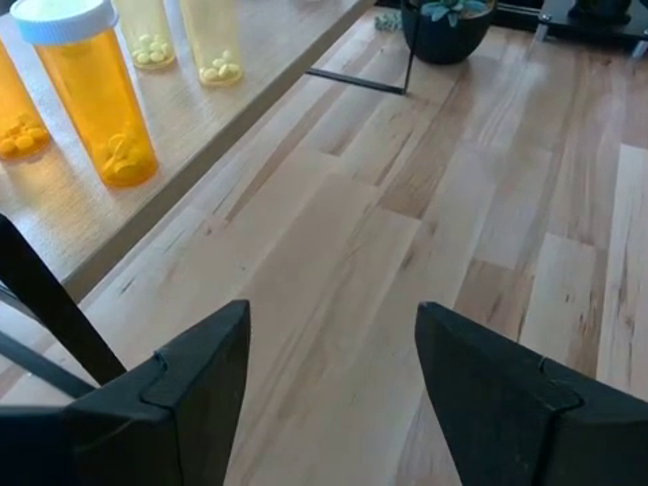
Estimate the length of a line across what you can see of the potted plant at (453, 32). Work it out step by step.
True size ≈ 8.6 cm
Edges: (404, 32), (485, 32)
Size in the image = 485 - 404 = 81 px
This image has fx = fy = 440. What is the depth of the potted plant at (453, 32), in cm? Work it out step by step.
Distance from the camera = focal length × true size / size in the image = 440 × 8.6 / 81 = 46.7 cm
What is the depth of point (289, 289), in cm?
31.0
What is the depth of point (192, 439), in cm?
6.3
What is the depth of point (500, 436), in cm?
7.2
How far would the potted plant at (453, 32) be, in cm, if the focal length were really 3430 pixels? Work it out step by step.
Distance from the camera = focal length × true size / size in the image = 3430 × 8.6 / 81 = 364.2 cm
